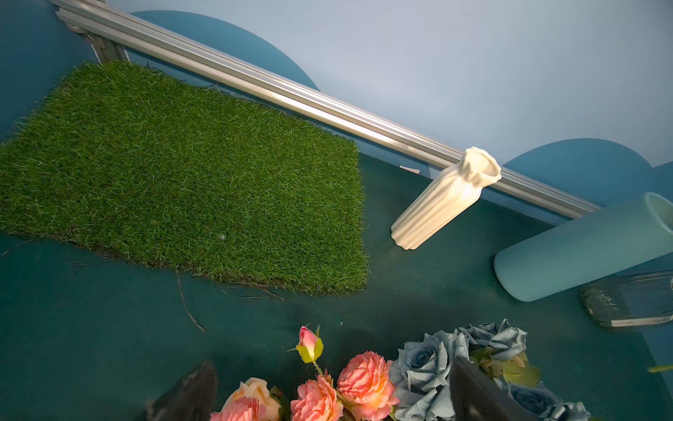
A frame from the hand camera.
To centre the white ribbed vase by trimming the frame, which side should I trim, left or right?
left

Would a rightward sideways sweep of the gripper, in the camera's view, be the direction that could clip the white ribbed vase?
yes

